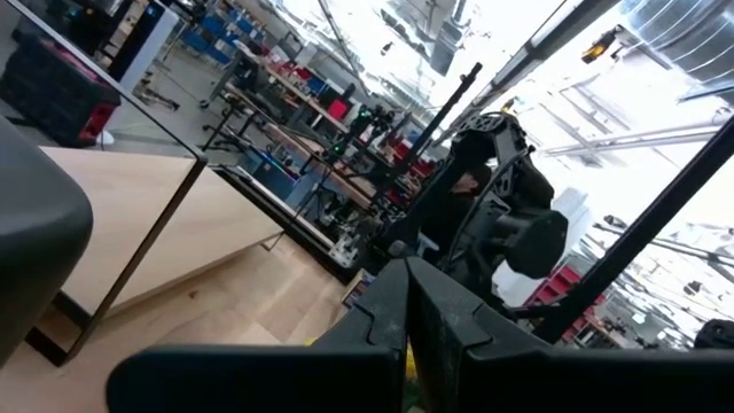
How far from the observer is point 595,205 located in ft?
11.44

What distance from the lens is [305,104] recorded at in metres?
3.84

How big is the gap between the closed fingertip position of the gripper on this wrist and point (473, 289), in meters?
0.34

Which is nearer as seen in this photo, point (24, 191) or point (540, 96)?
point (24, 191)

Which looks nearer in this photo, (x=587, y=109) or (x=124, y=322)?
(x=124, y=322)

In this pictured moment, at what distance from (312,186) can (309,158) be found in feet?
0.61

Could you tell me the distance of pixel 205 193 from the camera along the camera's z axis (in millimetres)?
556

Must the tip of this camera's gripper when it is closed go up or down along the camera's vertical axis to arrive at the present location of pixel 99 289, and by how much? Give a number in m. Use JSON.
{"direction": "down", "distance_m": 0.040}

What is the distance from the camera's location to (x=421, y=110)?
4.07 metres

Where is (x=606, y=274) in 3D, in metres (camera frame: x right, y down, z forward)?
(0.408, 0.111, 0.635)

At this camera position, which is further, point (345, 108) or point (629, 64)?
point (345, 108)

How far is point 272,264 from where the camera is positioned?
61.7 centimetres

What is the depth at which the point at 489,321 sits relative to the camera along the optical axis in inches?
2.61

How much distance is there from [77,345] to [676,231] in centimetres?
428.9

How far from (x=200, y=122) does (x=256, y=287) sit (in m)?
3.82

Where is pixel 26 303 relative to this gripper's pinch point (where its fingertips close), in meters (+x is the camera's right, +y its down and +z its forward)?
(-0.128, 0.013, 0.017)

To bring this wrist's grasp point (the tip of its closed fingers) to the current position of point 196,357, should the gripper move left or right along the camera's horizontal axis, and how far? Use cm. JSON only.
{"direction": "left", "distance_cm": 2.7}

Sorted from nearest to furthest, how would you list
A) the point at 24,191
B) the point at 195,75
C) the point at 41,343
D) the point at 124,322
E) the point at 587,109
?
the point at 24,191 → the point at 41,343 → the point at 124,322 → the point at 587,109 → the point at 195,75

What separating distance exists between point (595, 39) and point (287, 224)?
10.602ft

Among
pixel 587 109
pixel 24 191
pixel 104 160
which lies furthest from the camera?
pixel 587 109

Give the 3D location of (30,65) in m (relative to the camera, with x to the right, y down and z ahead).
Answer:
(-2.076, -0.885, 2.258)

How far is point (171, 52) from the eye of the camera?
377.6 cm

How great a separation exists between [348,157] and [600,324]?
3.06m

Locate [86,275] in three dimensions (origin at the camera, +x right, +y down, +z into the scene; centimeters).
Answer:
(-21.3, 4.9, 27.7)

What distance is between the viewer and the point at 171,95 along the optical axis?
12.418 feet

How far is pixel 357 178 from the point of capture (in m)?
2.74

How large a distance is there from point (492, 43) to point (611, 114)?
50.88 inches
